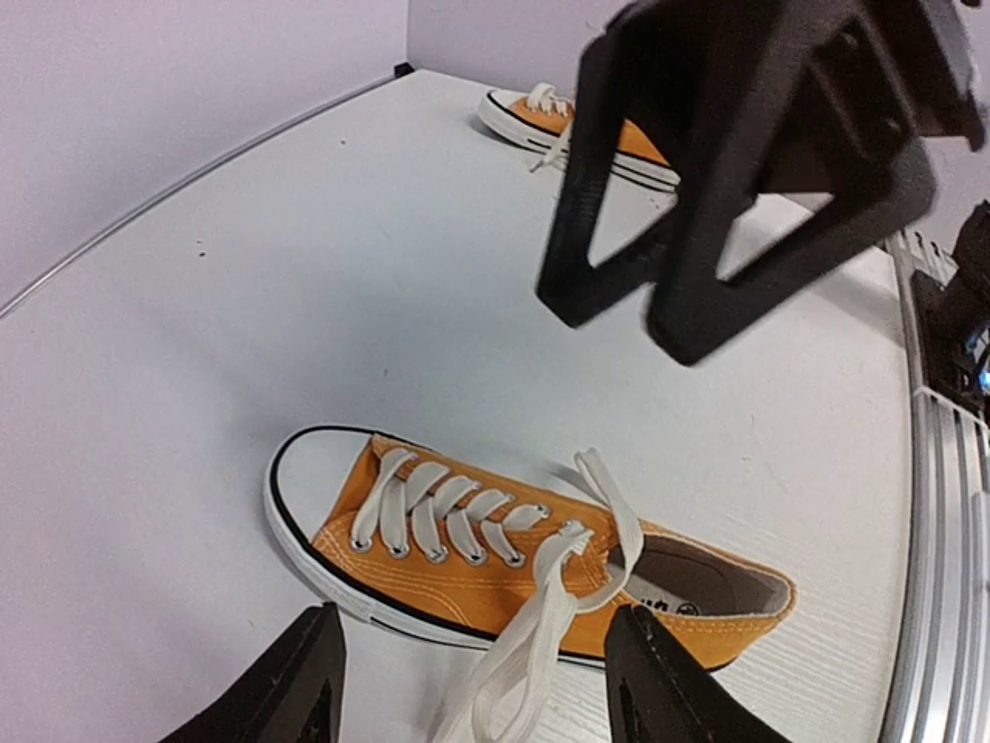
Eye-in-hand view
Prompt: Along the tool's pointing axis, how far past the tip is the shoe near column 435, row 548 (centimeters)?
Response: roughly 9.4cm

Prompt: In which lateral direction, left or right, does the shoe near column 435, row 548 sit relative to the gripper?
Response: left

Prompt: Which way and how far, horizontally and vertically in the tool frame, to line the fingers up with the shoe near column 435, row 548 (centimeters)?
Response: left by 2.0cm; down by 7.3cm

